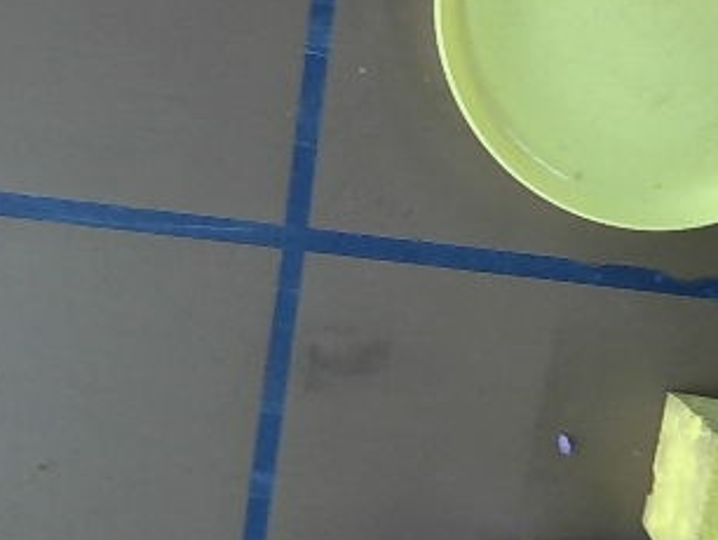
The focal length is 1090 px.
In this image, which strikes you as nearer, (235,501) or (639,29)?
(639,29)

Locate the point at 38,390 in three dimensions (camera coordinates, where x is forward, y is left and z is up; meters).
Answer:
(0.463, 0.134, -0.050)

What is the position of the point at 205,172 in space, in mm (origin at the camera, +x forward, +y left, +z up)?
(450, 64, 40)

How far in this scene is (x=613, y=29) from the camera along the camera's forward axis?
44.0cm

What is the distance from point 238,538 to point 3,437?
10.8 centimetres

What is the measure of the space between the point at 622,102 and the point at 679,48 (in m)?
0.032

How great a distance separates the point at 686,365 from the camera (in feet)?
1.523

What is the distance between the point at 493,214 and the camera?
0.453 m

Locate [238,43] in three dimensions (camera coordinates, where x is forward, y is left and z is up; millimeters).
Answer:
(442, 49, 93)

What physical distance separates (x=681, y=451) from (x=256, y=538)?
182 mm

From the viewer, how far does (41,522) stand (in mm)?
472

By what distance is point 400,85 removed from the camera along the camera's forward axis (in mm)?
445

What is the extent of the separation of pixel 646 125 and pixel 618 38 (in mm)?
38

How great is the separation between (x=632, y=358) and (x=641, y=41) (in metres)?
0.134

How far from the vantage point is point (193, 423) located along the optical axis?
0.466 metres

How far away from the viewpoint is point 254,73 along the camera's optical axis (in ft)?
1.456

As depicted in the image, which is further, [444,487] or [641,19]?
[444,487]

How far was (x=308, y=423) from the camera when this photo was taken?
0.467 meters

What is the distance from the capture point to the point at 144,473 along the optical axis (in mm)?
469

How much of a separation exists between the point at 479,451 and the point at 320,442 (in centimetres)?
6.8
